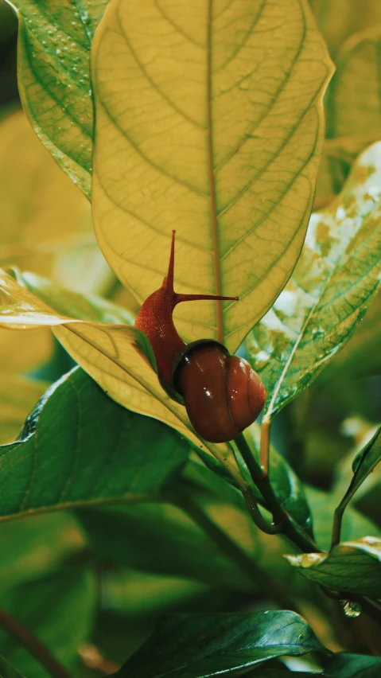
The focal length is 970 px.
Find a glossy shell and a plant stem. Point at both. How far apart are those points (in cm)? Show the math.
Glossy shell: pixel (219, 391), depth ≈ 22.6 cm
Plant stem: pixel (273, 500), depth ≈ 23.2 cm
Offset across the image ≈ 2.9 cm
Depth offset = 23.2 - 22.6 = 0.6 cm
Distance = sqrt(offset across the image^2 + depth offset^2) = sqrt(2.9^2 + 0.6^2) = 3.0 cm
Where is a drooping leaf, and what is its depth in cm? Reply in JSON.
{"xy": [169, 542], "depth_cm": 32.6}
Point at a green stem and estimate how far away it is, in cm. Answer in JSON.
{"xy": [230, 547], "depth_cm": 29.7}
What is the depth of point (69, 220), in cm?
43.5
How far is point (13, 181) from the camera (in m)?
0.431
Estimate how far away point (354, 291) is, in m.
0.248
